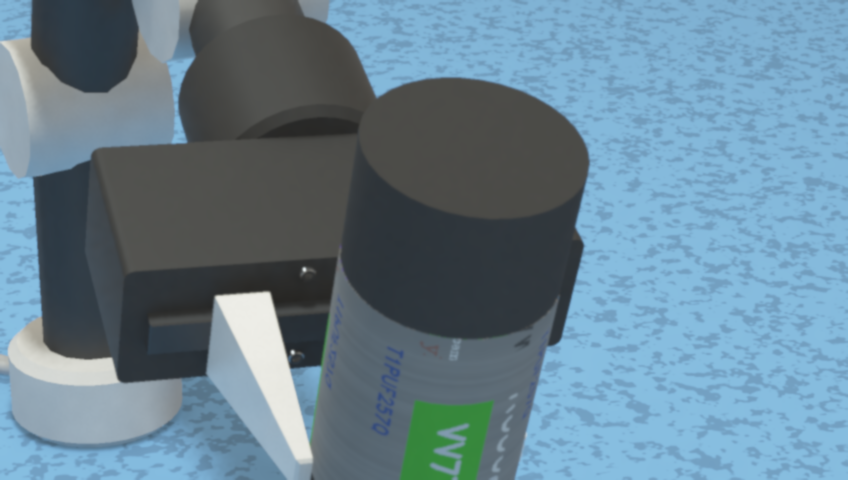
which is nearer, the surface at <453, 198> or the surface at <707, 144>
Answer: That's the surface at <453, 198>.
distance from camera to the surface at <24, 349>?
Answer: Roughly 89.8 cm from the viewpoint.
Give me the depth of the surface at <427, 0>.
Answer: I'd estimate 145.5 cm.
I'd like to know how much farther the surface at <797, 105> is than the surface at <246, 417> from where the camera is.
Answer: 63.8 cm more distance.
Estimate the distance that separates the surface at <246, 417> and the surface at <797, 105>.
Answer: I'd say 70.7 cm.
How far does the surface at <450, 309> lie from the point of view of this shot?
Answer: Approximately 54.8 cm.
